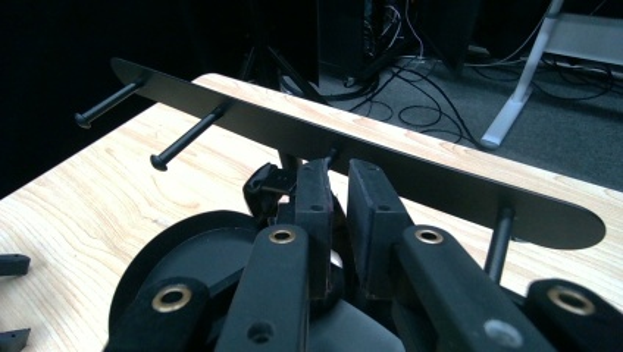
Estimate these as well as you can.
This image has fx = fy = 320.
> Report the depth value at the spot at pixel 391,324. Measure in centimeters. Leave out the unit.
24.8
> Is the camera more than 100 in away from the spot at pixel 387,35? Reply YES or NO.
NO
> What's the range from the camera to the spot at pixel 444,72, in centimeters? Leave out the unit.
165.7
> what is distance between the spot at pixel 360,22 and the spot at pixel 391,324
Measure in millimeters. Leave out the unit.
1363
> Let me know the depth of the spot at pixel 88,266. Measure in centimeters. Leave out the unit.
32.8
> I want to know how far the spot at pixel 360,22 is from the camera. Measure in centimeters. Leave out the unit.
135.8
